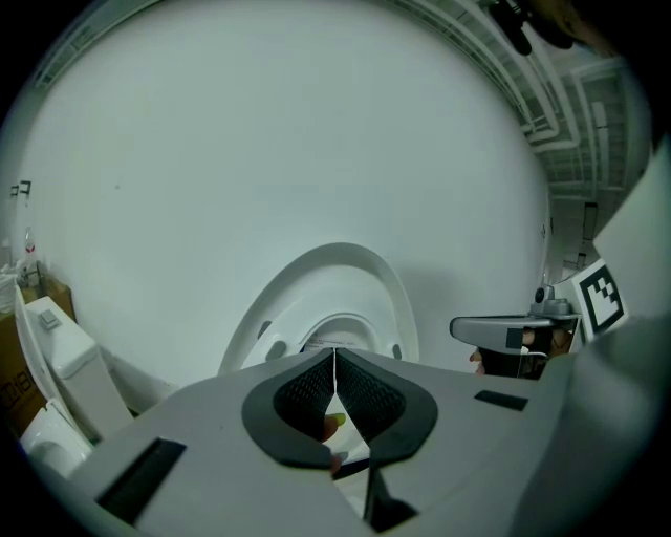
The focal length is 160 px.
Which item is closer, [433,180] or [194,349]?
[194,349]

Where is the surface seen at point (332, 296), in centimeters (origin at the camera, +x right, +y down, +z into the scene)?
(0.0, 5.5, 30.5)

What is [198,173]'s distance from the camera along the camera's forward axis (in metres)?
0.26

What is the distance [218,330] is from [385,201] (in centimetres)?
49.1

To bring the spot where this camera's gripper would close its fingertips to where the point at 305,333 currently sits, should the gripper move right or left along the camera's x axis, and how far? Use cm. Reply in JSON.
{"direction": "left", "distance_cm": 5.0}

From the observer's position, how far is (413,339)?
314 mm

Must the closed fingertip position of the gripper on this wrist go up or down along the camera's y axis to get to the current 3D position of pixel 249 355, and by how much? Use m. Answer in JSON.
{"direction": "down", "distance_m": 0.095}

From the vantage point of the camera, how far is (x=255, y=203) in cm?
30.4

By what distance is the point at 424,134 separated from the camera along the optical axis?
0.36 meters

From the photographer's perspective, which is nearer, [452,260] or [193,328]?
[193,328]

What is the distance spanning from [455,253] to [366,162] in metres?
0.41

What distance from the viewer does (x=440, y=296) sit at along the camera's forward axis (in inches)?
18.28

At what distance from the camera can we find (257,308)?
222 mm

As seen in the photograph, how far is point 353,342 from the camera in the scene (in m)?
0.32

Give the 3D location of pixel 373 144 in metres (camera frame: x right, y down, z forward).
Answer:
(0.106, -0.322, 0.339)

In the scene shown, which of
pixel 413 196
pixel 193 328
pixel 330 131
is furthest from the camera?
pixel 413 196

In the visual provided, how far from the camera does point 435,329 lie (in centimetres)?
48.5

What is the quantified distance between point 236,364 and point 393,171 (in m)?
0.55

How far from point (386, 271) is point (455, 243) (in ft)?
1.10

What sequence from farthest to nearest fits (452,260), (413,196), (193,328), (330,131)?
(452,260) > (413,196) > (330,131) > (193,328)

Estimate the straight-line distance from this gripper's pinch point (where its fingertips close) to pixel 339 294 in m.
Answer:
0.20

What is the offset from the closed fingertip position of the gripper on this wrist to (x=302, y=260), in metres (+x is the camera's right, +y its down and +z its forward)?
(-0.059, -0.067, 0.150)

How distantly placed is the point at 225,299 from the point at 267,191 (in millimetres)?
242

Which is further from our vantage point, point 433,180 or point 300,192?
point 433,180

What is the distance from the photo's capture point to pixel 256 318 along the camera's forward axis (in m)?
0.23

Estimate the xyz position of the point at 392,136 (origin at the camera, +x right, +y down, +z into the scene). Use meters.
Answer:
(0.165, -0.365, 0.346)

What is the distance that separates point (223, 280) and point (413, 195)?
0.51 m
